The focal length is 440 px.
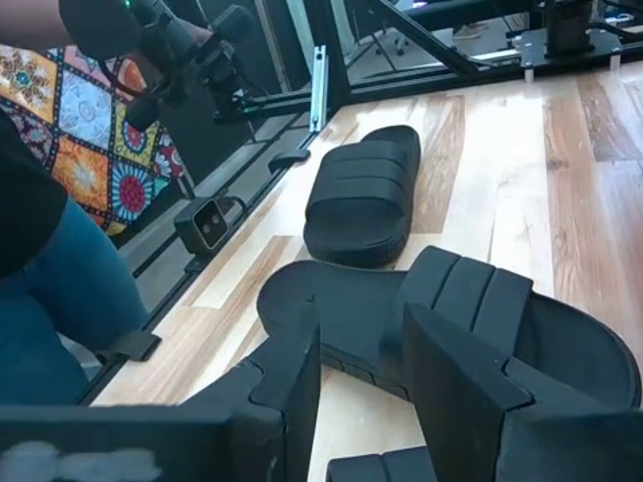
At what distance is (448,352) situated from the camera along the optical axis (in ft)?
0.253

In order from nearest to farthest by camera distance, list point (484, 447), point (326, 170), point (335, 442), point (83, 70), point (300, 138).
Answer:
1. point (484, 447)
2. point (335, 442)
3. point (326, 170)
4. point (300, 138)
5. point (83, 70)

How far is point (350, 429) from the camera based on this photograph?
255 millimetres

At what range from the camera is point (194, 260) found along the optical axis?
0.461m

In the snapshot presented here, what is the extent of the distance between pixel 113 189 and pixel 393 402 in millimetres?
2212

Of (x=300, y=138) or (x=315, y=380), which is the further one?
(x=300, y=138)

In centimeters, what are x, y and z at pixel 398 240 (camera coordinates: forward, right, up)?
(35.9, 6.3, 0.1)

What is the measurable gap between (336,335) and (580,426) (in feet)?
0.800

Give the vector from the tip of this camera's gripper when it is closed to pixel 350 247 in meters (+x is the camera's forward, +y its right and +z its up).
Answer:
(0.245, 0.013, 0.014)

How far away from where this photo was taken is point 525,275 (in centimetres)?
31.9

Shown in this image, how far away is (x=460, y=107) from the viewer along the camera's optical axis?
0.624 meters

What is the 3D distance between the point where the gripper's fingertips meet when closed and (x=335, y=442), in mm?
172

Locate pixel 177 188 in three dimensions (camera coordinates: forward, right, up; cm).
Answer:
(251.6, -83.4, 30.6)

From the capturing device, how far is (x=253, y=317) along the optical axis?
1.193 feet

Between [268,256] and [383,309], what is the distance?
0.176 metres

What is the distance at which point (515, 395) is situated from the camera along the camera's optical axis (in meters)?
0.062

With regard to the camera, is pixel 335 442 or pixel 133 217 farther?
pixel 133 217

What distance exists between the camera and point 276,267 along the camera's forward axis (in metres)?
0.418

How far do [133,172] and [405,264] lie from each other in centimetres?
219.3

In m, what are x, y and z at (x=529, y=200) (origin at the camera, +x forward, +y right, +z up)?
(0.394, 0.189, 0.037)

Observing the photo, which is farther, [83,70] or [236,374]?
[83,70]

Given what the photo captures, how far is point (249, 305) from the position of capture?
0.379 m

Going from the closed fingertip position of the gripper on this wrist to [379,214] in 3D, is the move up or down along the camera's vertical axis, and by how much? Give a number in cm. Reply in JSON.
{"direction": "up", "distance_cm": 4.1}

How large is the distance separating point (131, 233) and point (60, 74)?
31.32 inches

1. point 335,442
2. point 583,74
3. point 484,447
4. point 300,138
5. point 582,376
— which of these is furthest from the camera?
point 300,138

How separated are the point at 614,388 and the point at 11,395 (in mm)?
658

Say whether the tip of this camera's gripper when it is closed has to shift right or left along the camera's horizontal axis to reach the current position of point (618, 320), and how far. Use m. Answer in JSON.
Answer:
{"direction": "right", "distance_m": 0.173}
